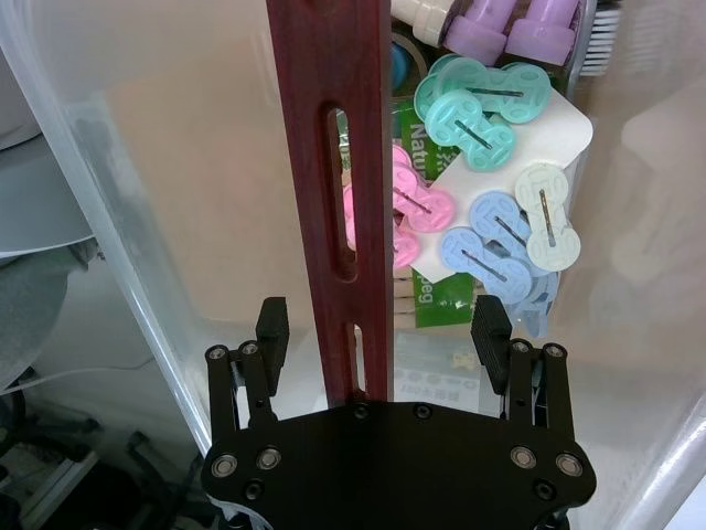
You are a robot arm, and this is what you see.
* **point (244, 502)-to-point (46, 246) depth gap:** 10 inches
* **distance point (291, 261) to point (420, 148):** 6 inches
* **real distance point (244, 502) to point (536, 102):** 7 inches
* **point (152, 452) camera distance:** 78 inches
